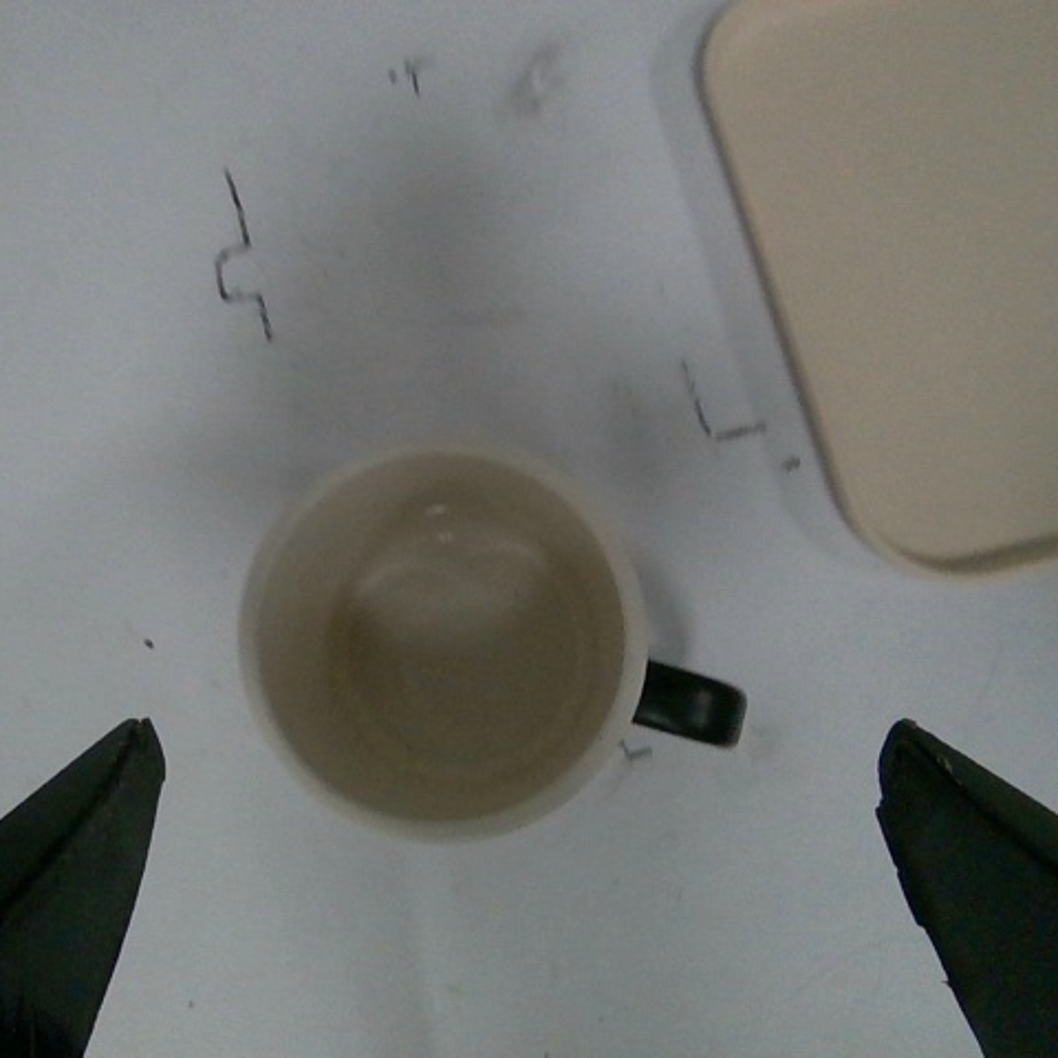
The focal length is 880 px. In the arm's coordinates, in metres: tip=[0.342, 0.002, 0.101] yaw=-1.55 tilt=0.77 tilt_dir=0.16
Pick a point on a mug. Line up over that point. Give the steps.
Mug: pixel (448, 666)
Where the gripper would land: (513, 745)
Offset right in the image ≈ -0.021 m
Offset up in the image ≈ 0.024 m
Image right, in the arm's axes = (cos(yaw), sin(yaw)) = (cos(-1.55), sin(-1.55)) = (0.021, -1.000)
Image up, in the arm's axes = (-sin(yaw), cos(yaw)) = (1.000, 0.021)
Move = offset right * image right + offset up * image up = -0.021 * (0.021, -1.000) + 0.024 * (1.000, 0.021) = (0.024, 0.022) m
Target = tip + move = (0.342, 0.002) + (0.024, 0.022) = (0.366, 0.024) m
Length of the move = sqrt(0.024^2 + 0.022^2) = 0.033 m
Lined up already (within 0.02 m)? 0.033 >= 0.02, so no
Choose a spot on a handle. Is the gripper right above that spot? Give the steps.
Handle: pixel (682, 704)
Where the gripper would land: (513, 745)
Offset right in the image ≈ 0.040 m
Offset up in the image ≈ 0.009 m
Image right, in the arm's axes = (cos(yaw), sin(yaw)) = (cos(-1.55), sin(-1.55)) = (0.021, -1.000)
Image up, in the arm's axes = (-sin(yaw), cos(yaw)) = (1.000, 0.021)
Move = offset right * image right + offset up * image up = 0.040 * (0.021, -1.000) + 0.009 * (1.000, 0.021) = (0.010, -0.040) m
Target = tip + move = (0.342, 0.002) + (0.010, -0.040) = (0.352, -0.038) m
Length of the move = sqrt(0.010^2 + (-0.040)^2) = 0.041 m
Lined up (within 0.02 m)? 0.041 >= 0.02, so no
